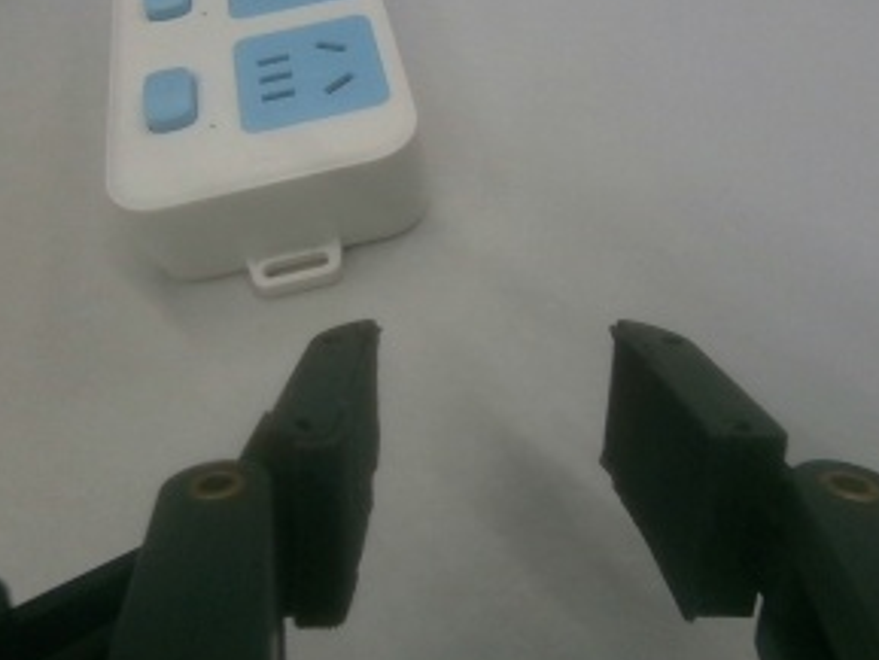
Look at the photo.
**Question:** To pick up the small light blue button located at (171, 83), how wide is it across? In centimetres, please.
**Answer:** 1.2 cm

